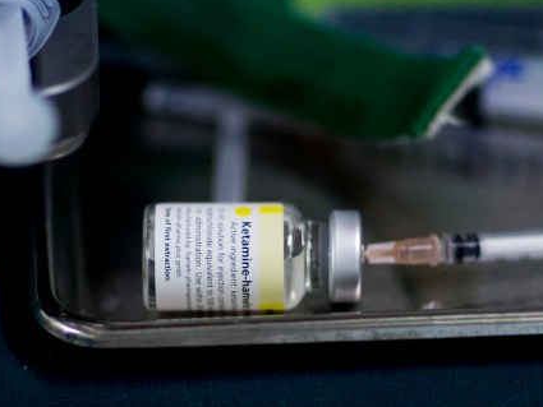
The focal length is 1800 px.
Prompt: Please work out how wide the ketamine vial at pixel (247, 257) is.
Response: My estimate is 2.3 cm.

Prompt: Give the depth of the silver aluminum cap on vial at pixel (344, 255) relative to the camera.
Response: Approximately 38.5 cm.

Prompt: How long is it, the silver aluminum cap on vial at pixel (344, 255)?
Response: Around 2.0 cm long.

